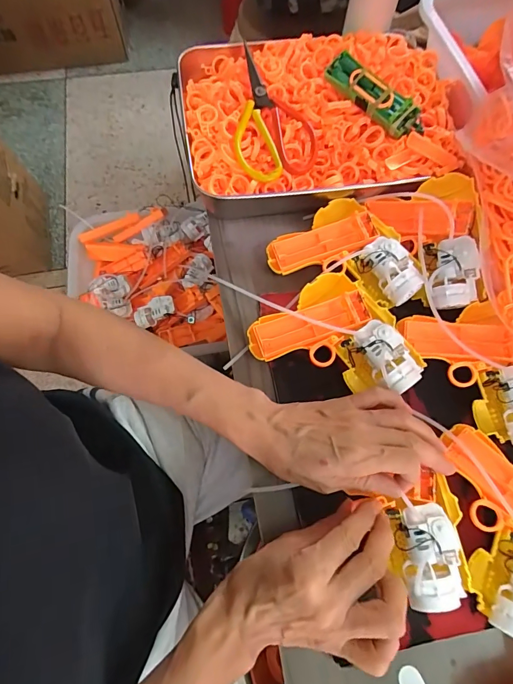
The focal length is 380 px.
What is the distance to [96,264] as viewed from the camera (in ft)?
2.282

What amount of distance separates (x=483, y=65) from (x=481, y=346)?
37.3 centimetres

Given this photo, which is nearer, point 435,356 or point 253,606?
point 253,606

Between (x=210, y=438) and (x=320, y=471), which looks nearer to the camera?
(x=320, y=471)

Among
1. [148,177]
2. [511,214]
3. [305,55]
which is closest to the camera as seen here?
[511,214]

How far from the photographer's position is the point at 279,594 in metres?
0.252

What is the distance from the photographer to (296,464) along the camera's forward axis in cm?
29.4

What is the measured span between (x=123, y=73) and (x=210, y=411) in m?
1.722

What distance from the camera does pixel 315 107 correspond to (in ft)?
1.394

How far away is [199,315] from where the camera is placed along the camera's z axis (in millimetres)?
662

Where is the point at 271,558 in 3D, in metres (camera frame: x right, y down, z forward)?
(0.011, 0.157, 0.274)

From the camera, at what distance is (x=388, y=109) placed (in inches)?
15.62

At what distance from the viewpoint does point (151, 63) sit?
1496 mm

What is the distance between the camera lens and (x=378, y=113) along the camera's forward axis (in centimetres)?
39.6

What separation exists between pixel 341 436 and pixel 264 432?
60 mm

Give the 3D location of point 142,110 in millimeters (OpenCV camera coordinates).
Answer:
(-448, -908, 1484)

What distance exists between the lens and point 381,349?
345 mm

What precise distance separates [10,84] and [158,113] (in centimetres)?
61.1

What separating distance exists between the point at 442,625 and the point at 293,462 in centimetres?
17.9

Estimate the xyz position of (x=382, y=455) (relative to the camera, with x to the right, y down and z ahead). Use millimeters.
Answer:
(92, 83, 277)

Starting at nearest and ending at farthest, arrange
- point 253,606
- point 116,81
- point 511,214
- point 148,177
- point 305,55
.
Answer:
point 253,606 → point 511,214 → point 305,55 → point 148,177 → point 116,81

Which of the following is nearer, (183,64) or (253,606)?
(253,606)

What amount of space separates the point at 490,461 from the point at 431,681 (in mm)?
176
